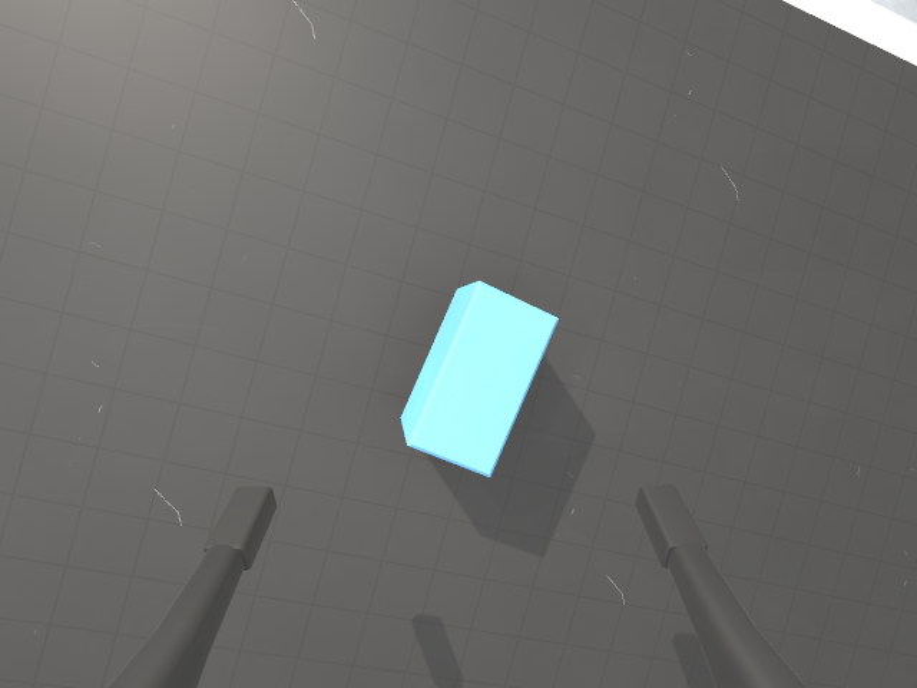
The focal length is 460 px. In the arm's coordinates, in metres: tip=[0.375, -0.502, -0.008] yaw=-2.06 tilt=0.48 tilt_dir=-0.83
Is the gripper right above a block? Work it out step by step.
Block: at (476, 377)
Where the gripper would land: (426, 429)
Gap right in the picture ~ 0.012 m
Gap up in the picture ~ 0.028 m
Picture right, in the arm's axes = (cos(yaw), sin(yaw)) = (cos(-2.06), sin(-2.06)) = (-0.470, -0.883)
Picture up, in the arm's axes = (-sin(yaw), cos(yaw)) = (0.883, -0.470)
Move = gap right * picture right + gap up * picture up = 0.012 * (-0.470, -0.883) + 0.028 * (0.883, -0.470) = (0.019, -0.024) m
New position = tip + move = (0.375, -0.502) + (0.019, -0.024) = (0.394, -0.526) m
Distance to move = sqrt(0.019**2 + (-0.024)**2) = 0.031 m
Lined up (within 0.02 m)? 0.031 >= 0.02, so no
